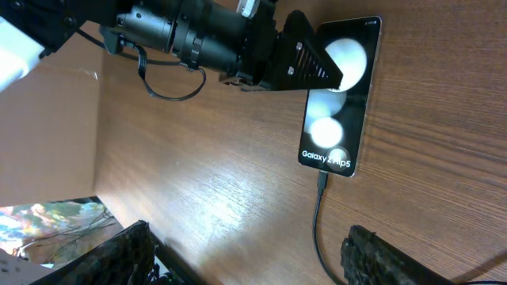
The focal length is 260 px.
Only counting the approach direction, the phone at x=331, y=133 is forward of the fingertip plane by 19.5 centimeters.
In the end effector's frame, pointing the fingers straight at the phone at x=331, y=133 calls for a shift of 8.9 centimeters to the right and 4.0 centimeters down.
